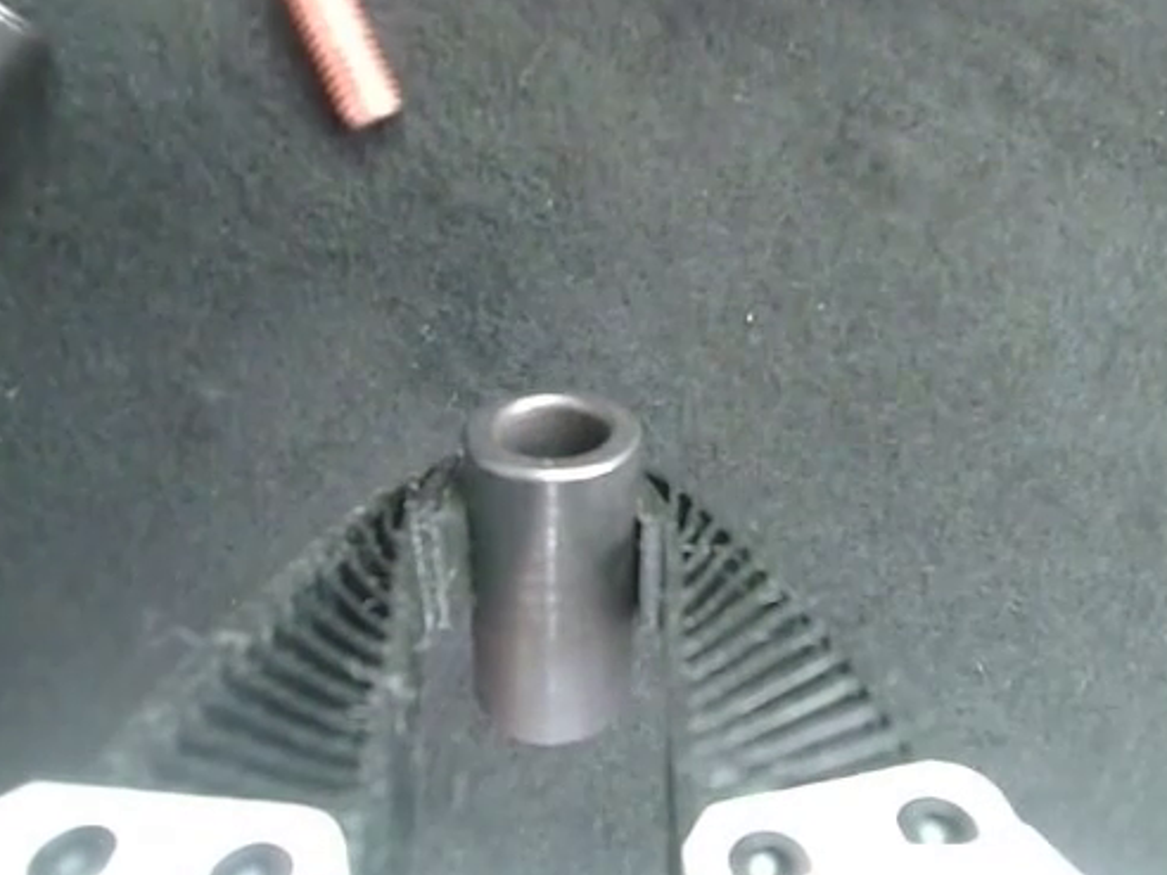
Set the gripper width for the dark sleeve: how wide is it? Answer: 0.018 m.
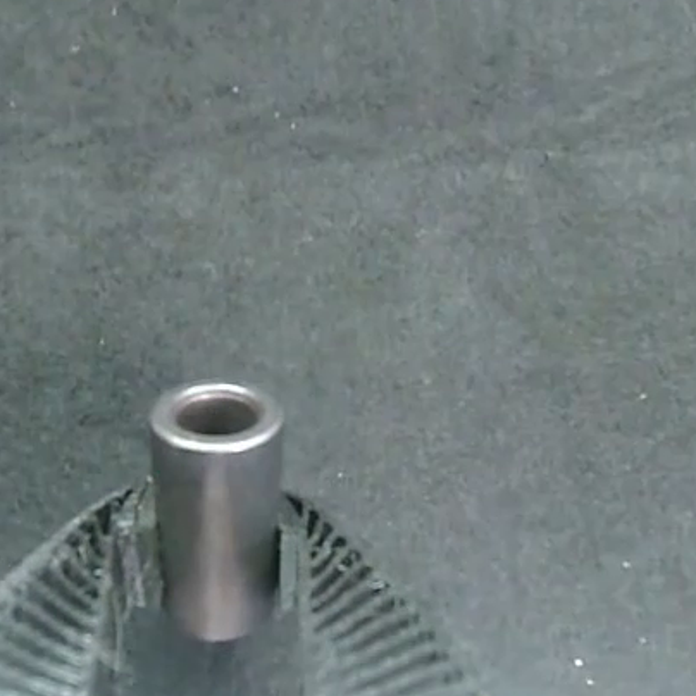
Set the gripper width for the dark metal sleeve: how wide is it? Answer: 0.018 m.
